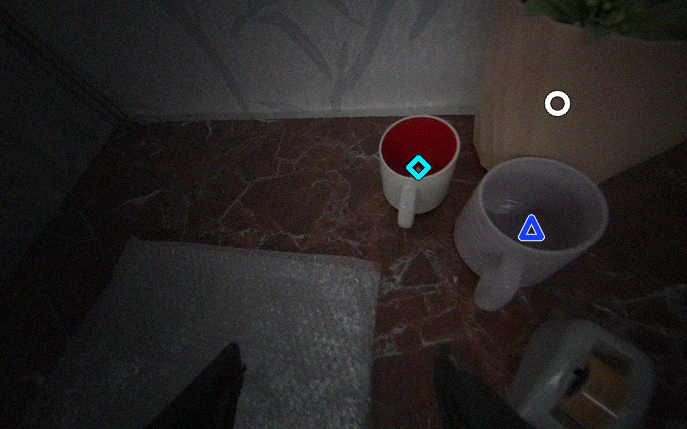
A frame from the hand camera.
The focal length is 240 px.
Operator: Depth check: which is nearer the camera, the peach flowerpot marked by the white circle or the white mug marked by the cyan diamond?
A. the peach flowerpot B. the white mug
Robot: A
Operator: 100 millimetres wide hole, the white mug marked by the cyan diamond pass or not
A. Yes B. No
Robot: A
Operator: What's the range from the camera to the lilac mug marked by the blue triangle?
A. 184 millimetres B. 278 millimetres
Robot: B
